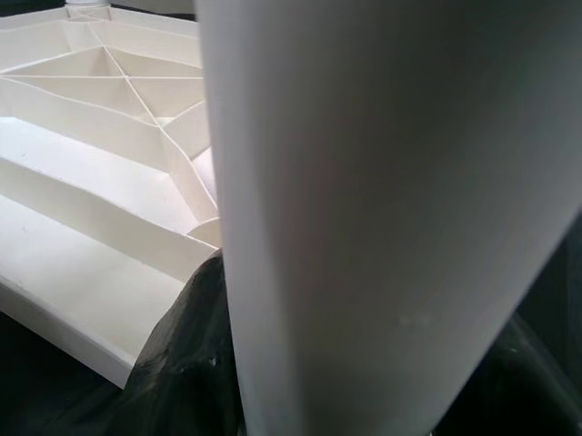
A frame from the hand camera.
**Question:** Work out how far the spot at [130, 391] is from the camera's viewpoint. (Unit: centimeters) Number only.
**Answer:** 5.6

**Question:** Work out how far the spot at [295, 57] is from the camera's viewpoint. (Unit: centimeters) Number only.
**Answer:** 4.6

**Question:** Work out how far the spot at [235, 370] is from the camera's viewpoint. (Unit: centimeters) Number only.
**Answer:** 6.2

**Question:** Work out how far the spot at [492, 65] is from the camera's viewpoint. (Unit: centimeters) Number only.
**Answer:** 4.3

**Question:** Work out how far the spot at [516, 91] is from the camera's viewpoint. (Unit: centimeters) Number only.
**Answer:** 4.4

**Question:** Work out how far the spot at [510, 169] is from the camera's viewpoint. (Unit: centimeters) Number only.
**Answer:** 4.9

